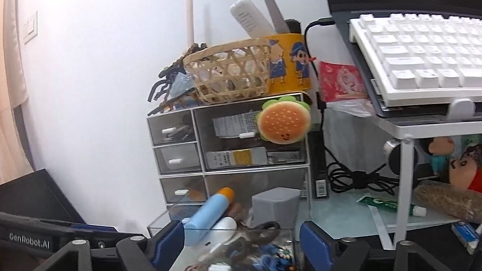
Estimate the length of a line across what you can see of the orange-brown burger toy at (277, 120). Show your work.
True size ≈ 6.4 cm
Edge pixels: (256, 123), (310, 117)
Size in the image = sqrt((310 - 256)^2 + (123 - 117)^2) = 54 px
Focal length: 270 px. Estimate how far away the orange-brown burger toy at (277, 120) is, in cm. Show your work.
Distance = focal length * true size / size in the image = 270 * 6.4 / 54 = 32.0 cm
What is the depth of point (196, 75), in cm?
32.8
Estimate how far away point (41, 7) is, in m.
0.536
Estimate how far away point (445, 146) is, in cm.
36.5
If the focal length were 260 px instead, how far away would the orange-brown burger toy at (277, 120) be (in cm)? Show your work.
Distance = focal length * true size / size in the image = 260 * 6.4 / 54 = 30.8 cm
